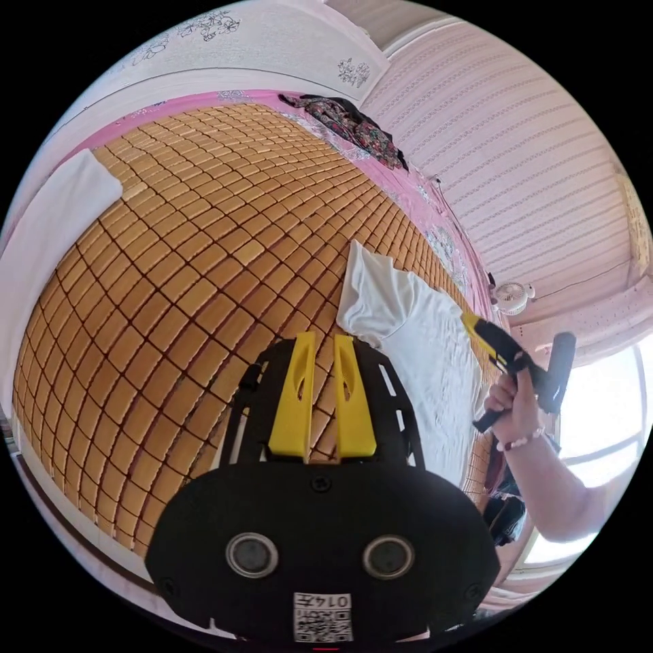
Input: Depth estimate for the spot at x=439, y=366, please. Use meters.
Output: Approx. 0.364 meters.
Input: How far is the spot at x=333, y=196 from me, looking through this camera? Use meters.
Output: Approx. 0.300 meters.
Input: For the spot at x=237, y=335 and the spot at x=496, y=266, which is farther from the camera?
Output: The spot at x=496, y=266.
